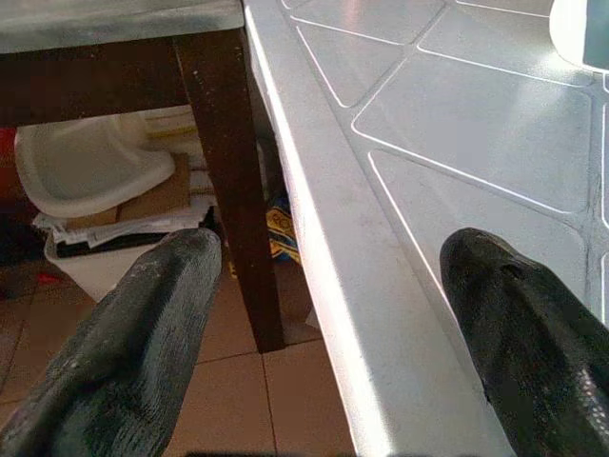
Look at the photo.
Input: Can you estimate how far the spot at pixel <452, 54> is from the spot at pixel <501, 125>, in inches?
Output: It comes to 3.3in.
Input: Judge whether the spot at pixel <123, 281> lies more than 2in away from the camera. Write 1 for yes and 0 for no.
Output: 1
Input: Between the spot at pixel <29, 85> and the spot at pixel <501, 125>, which is at greater depth?
Output: The spot at pixel <29, 85> is farther.
Input: Next: the spot at pixel <452, 54> or the spot at pixel <546, 305>, which is closer to the camera?
Output: That would be the spot at pixel <546, 305>.
Input: Estimate the true distance between the spot at pixel <29, 85> and the spot at pixel <222, 40>. I need it in inches.
Output: ~7.0in
Input: Is distance camera to the spot at pixel <222, 40> smaller than 8.1in? Write 1 for yes and 0 for no.
Output: 0
Input: Estimate depth: the spot at pixel <38, 102>. I need it in inches.
Output: Looks like 14.2in.
